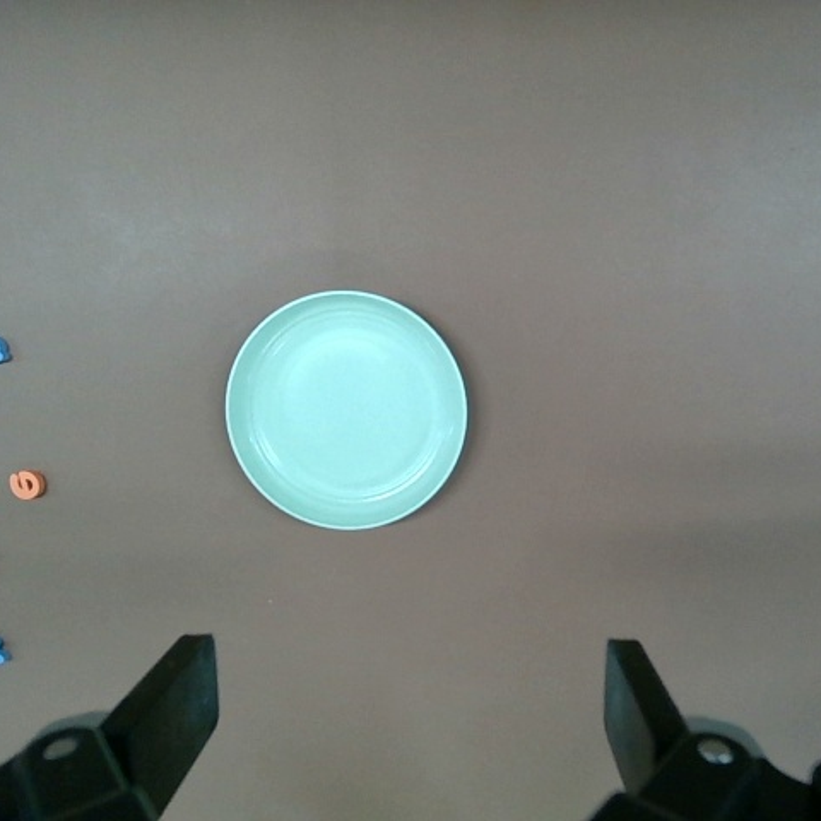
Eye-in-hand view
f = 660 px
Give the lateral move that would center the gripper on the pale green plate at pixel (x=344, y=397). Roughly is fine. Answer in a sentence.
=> Measured sideways from the fingers, the position of the pale green plate is 0.08m left.
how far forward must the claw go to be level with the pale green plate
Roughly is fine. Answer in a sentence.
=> Depth-wise, along the approach, the pale green plate lies in front of the fingers by 0.41m.
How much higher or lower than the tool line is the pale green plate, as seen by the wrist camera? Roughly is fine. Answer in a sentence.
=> The up/down move of the end effector in its own frame that lines it up with the pale green plate is 0.03m up.
